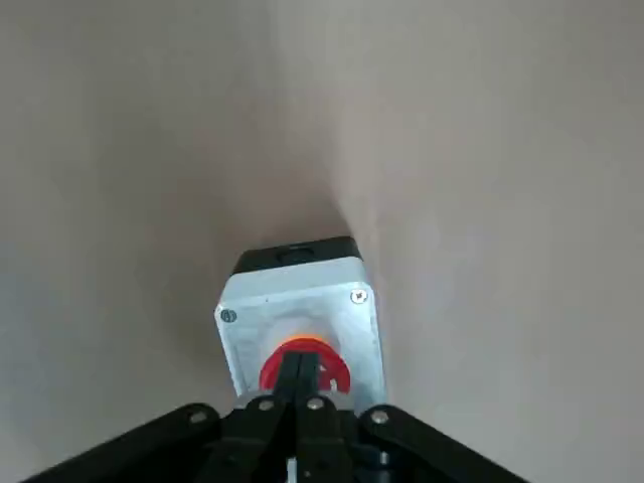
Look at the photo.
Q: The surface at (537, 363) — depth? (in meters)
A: It's 0.265 m away.
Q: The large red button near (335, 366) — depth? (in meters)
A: It's 0.161 m away.
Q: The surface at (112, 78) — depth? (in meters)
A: It's 0.197 m away.
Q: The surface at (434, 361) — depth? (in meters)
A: It's 0.261 m away.
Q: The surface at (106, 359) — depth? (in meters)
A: It's 0.252 m away.
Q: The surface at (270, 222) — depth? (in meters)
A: It's 0.225 m away.
